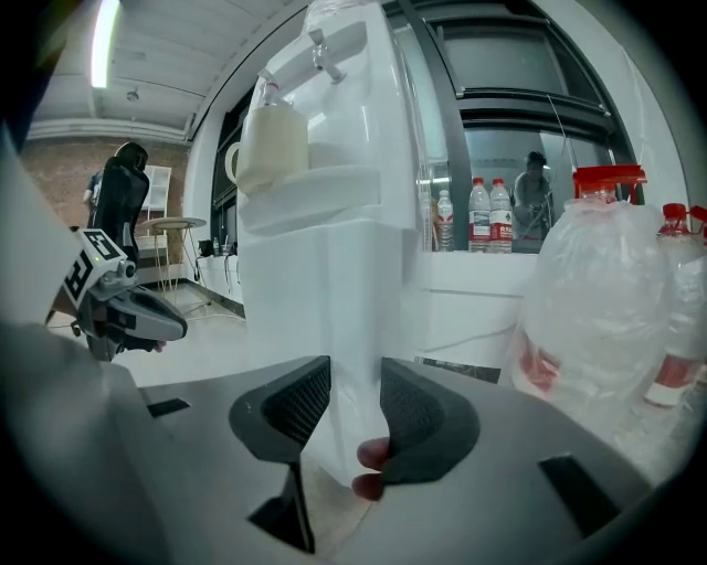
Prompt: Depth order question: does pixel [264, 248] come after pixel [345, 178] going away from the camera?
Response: yes

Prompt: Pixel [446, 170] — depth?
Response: Roughly 55.7 cm.

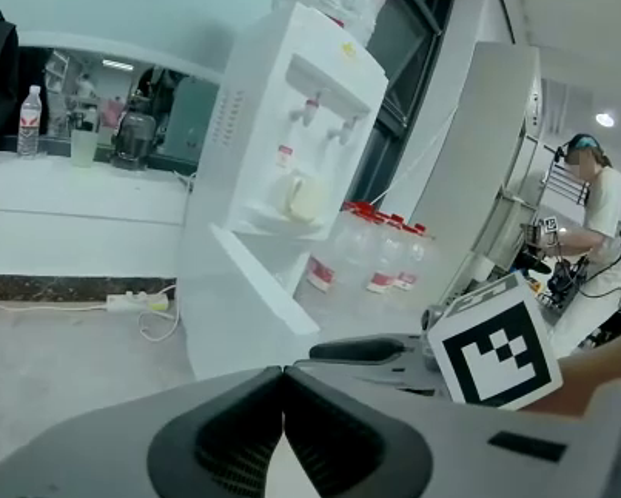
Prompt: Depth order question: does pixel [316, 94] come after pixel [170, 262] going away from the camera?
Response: no

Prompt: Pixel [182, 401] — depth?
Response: Roughly 6.7 cm.

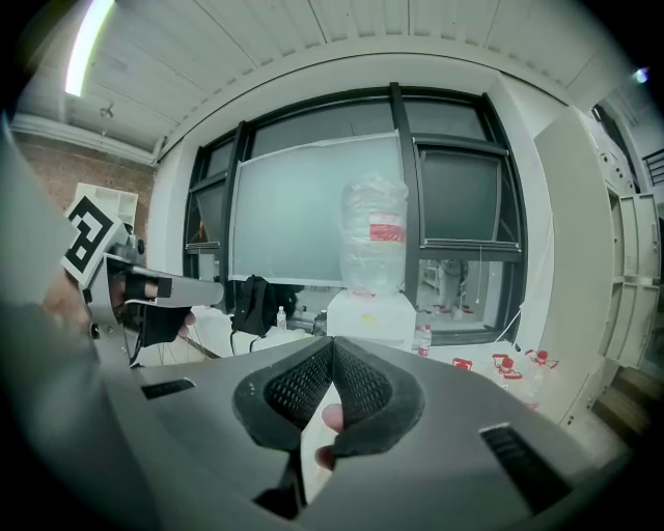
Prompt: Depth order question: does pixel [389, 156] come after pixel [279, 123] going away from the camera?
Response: no

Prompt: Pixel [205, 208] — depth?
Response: Roughly 164.0 cm.

